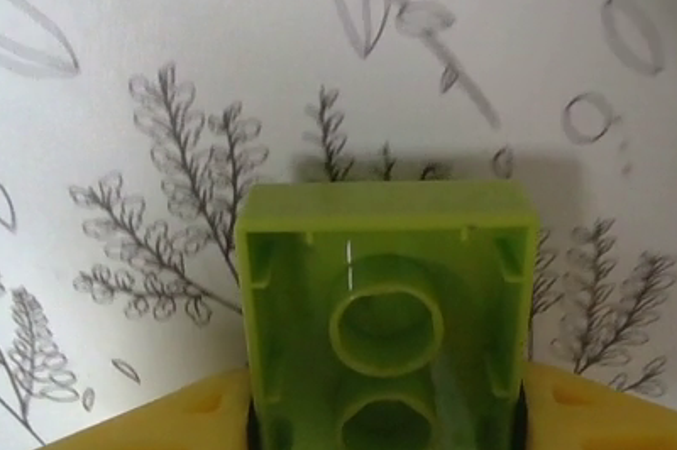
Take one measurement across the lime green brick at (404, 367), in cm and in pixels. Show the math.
True size ~ 3.2 cm
Edge pixels: (251, 367), (520, 367)
Size in pixels = 520 - 251 = 269 px
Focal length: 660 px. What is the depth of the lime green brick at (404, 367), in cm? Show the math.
Depth = focal length * true size / size in pixels = 660 * 3.2 / 269 = 7.9 cm
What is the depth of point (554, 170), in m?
0.085
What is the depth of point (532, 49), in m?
0.079
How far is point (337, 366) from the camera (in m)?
0.082
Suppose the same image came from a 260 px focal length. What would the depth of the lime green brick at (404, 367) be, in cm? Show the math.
Depth = focal length * true size / size in pixels = 260 * 3.2 / 269 = 3.1 cm
